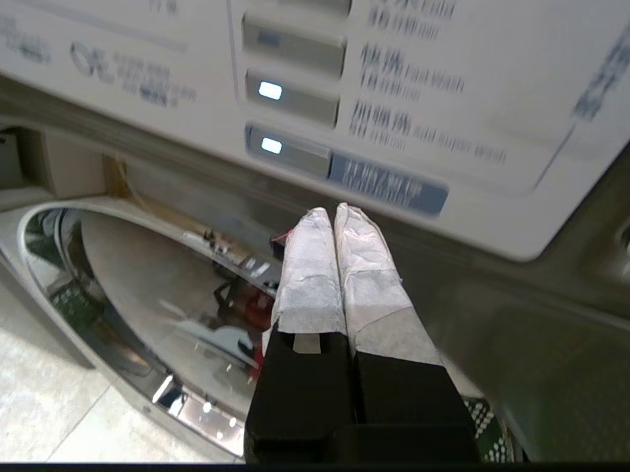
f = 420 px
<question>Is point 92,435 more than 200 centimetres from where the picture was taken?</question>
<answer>No.</answer>
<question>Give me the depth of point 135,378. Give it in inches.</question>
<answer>22.1</answer>
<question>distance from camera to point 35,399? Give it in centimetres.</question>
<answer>93.2</answer>
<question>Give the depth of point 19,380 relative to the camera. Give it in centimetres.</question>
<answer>95.7</answer>
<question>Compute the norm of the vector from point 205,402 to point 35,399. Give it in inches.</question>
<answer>24.2</answer>
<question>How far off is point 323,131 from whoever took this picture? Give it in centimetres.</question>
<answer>12.6</answer>
